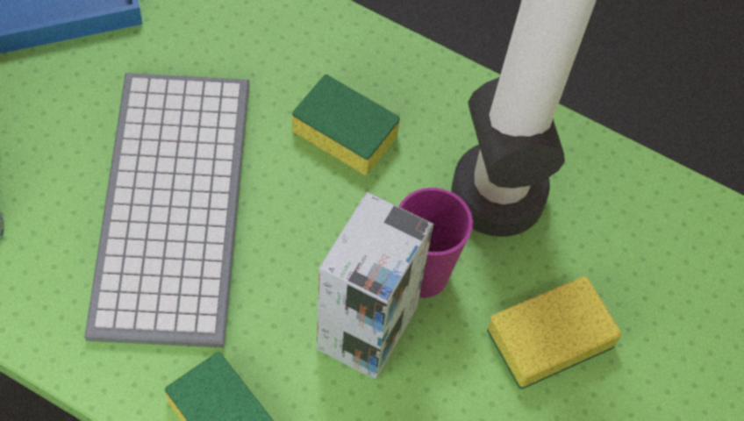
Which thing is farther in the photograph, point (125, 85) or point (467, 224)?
point (125, 85)

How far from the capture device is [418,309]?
1227mm

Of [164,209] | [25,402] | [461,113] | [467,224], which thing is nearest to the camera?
[467,224]

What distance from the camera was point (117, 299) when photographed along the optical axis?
120.0 centimetres

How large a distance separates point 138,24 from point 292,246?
318 mm

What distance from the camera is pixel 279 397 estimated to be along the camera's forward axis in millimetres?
1175

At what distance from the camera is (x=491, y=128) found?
1159 mm

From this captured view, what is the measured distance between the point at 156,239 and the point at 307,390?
0.211m

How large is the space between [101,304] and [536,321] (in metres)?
0.409

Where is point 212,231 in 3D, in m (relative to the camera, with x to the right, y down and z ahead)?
(-0.155, 0.020, 1.238)

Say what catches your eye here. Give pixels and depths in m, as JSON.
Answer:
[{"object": "box", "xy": [371, 284], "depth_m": 1.046}, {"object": "keyboard", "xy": [170, 212], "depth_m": 1.249}]

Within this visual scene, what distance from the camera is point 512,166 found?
1.160 metres

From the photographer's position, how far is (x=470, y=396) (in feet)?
3.890

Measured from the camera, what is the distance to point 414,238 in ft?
3.507

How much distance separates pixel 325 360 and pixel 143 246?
208 mm

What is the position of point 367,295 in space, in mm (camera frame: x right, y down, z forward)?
(-4, 70, 1047)

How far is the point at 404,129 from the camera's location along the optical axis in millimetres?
1327

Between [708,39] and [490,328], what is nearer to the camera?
[490,328]
